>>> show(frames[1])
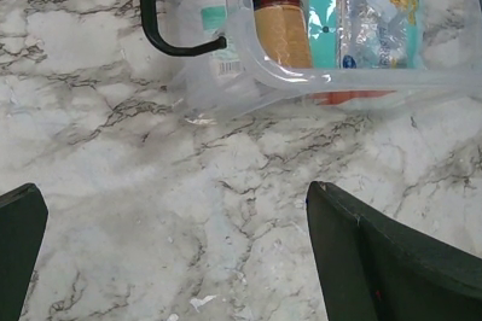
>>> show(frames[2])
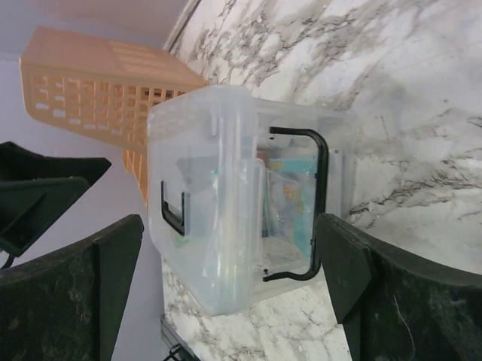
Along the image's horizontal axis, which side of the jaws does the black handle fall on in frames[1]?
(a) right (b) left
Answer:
(b) left
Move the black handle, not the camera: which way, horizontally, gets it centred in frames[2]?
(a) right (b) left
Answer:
(b) left
